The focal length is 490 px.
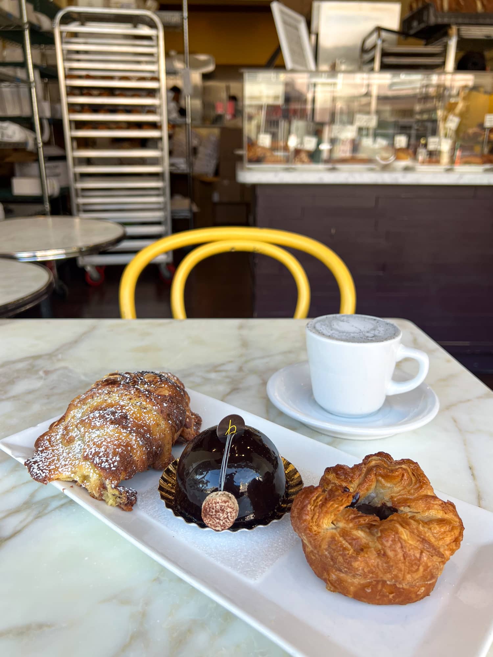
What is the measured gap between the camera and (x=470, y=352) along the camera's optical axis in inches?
111

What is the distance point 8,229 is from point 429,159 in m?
2.18

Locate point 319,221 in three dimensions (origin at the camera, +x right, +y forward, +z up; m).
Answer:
(0.40, 2.66, 0.58)

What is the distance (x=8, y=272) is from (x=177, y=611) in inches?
49.1

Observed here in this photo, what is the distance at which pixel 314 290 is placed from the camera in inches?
109

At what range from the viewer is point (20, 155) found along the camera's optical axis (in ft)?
13.2

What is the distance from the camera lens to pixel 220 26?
293 inches

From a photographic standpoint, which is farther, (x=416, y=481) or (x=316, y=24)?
(x=316, y=24)

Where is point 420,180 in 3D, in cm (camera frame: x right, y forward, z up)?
(90, 257, 77)

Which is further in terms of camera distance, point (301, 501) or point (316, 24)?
point (316, 24)

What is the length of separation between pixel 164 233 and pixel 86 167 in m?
0.81

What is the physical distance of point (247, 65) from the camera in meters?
7.65

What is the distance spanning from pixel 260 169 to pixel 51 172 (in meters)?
2.34

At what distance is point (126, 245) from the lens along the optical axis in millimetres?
4191

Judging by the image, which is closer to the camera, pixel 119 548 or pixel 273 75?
pixel 119 548

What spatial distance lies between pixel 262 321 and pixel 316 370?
45 cm

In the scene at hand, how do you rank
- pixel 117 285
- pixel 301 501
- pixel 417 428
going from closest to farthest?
1. pixel 301 501
2. pixel 417 428
3. pixel 117 285

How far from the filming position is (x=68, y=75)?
3.99 metres

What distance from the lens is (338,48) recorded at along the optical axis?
3557 millimetres

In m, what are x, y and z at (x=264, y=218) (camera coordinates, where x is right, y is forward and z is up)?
(0.10, 2.64, 0.59)

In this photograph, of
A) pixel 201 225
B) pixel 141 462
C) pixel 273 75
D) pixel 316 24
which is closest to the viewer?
pixel 141 462

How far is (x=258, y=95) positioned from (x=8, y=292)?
1873 mm

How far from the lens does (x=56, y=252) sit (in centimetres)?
177
